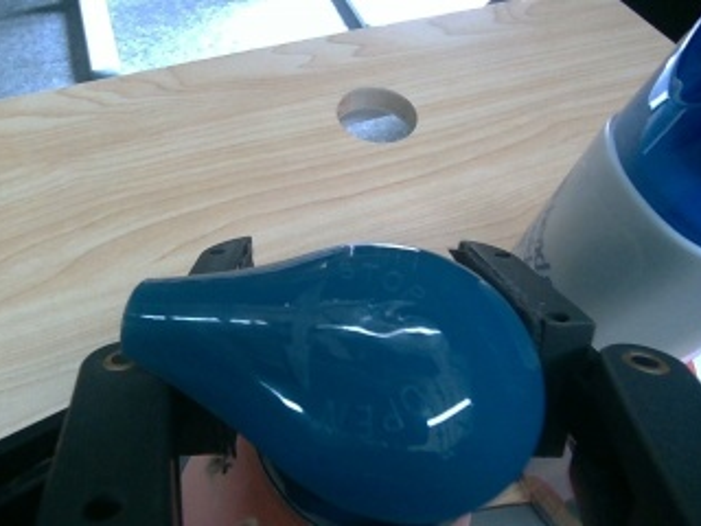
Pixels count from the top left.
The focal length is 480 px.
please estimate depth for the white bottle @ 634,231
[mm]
80mm

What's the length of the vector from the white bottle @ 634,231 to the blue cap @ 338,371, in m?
0.052m

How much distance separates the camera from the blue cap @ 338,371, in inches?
2.7in

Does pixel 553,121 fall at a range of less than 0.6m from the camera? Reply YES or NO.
YES

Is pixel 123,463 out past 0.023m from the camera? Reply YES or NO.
YES

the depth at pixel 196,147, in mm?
266mm

